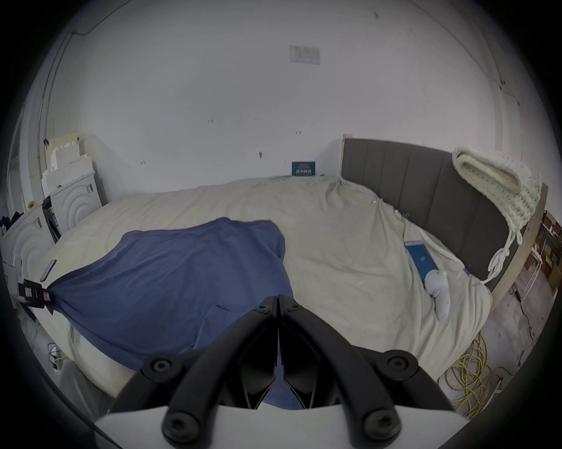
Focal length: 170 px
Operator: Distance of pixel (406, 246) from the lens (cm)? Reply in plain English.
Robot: Close to 39.0 cm.
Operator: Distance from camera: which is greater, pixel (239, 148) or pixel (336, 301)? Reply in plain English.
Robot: Pixel (239, 148) lies farther out.
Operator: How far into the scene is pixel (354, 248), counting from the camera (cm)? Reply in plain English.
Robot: Its depth is about 42.0 cm.
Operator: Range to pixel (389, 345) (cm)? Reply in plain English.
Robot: It's 19.2 cm away.
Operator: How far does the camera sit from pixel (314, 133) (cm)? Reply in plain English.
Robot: 106.4 cm.
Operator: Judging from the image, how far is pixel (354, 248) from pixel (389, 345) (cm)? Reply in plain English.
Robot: Around 26.7 cm, point to point.
